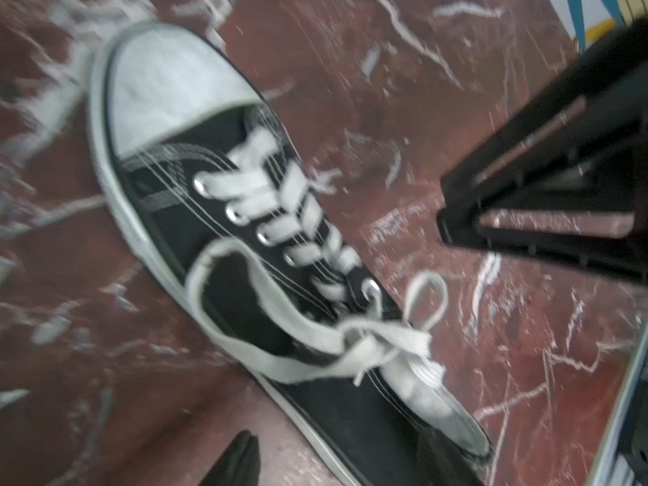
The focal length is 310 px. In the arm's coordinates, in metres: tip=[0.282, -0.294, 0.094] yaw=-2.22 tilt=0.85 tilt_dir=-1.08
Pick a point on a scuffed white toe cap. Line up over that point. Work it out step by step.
Scuffed white toe cap: pixel (174, 82)
Spot straight below the gripper: (276, 410)
Offset right in the picture: about -0.063 m
Offset up in the picture: about 0.133 m
Picture right, in the arm's axes = (cos(yaw), sin(yaw)) = (cos(-2.22), sin(-2.22)) = (-0.605, -0.797)
Picture up, in the arm's axes = (-sin(yaw), cos(yaw)) = (0.797, -0.605)
Move = offset right * picture right + offset up * picture up = -0.063 * (-0.605, -0.797) + 0.133 * (0.797, -0.605) = (0.144, -0.030) m
Goal = tip + move = (0.282, -0.294) + (0.144, -0.030) = (0.426, -0.324) m
Length of the move = sqrt(0.144^2 + (-0.030)^2) = 0.147 m
Lined up before moving (within 0.02 m)? 0.147 >= 0.02, so no
